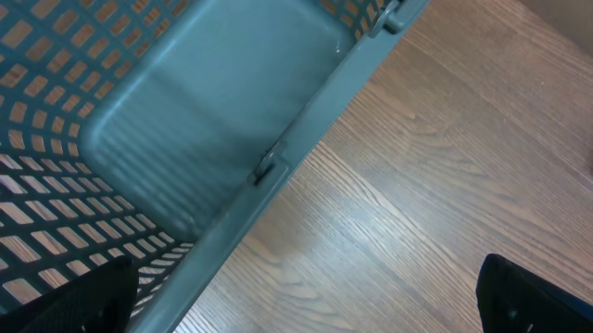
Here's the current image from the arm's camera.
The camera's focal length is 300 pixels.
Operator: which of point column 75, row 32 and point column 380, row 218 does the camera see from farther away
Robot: Point column 380, row 218.
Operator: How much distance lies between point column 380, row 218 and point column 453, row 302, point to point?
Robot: About 14.9 cm.
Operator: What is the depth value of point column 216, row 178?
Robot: About 39.7 cm.
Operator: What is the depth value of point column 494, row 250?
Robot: About 41.4 cm.
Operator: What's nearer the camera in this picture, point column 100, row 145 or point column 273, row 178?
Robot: Point column 273, row 178.
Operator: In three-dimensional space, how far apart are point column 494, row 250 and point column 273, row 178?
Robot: About 40.8 cm.
